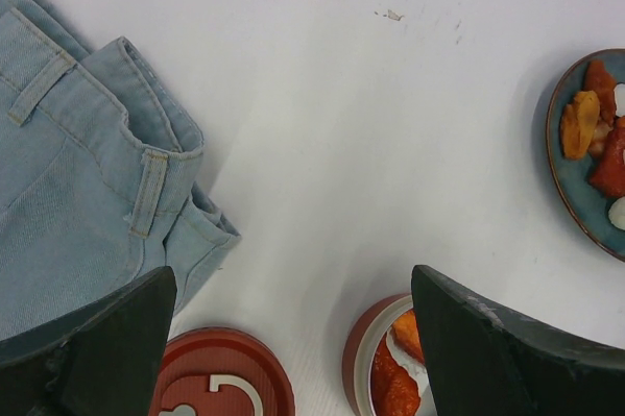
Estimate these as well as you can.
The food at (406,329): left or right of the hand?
Right.
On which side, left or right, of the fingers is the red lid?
Left, I think.
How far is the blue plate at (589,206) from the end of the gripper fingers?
Distance is 13.6 inches.
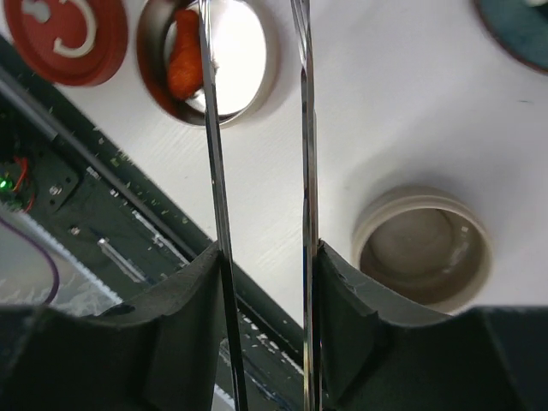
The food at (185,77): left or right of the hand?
Left.
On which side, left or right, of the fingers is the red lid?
Left, I think.
